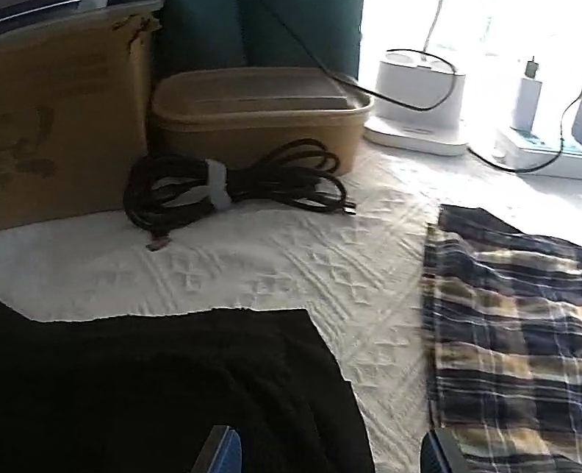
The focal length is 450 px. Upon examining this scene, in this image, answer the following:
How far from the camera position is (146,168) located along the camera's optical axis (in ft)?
0.918

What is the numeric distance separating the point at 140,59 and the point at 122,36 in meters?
0.026

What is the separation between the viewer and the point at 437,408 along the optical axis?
0.586 ft

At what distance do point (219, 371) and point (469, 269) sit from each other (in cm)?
14.5

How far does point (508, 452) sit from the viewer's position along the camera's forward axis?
0.513 ft

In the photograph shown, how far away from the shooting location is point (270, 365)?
0.180 meters

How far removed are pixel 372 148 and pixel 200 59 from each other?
6.54 inches

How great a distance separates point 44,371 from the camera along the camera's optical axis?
17.0cm

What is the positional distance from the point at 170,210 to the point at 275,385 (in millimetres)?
153

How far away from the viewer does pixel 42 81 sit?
0.770 ft

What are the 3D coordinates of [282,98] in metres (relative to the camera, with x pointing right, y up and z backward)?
(-0.007, 0.100, -0.318)

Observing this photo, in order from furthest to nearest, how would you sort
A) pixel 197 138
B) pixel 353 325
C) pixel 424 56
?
pixel 424 56 > pixel 197 138 > pixel 353 325

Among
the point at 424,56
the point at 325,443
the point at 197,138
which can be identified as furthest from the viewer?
the point at 424,56

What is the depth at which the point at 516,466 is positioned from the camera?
151 mm

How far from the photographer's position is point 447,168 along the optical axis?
37.0 centimetres

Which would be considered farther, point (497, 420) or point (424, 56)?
point (424, 56)

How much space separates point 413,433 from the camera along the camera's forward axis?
0.174 meters

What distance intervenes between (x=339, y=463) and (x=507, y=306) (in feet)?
0.431

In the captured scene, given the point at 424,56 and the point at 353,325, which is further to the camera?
the point at 424,56

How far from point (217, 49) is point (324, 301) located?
237 millimetres

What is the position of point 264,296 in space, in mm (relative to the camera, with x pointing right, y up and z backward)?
(-14, -31, -237)

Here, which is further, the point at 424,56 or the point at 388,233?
the point at 424,56

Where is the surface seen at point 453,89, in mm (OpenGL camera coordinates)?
(146, 143, -391)
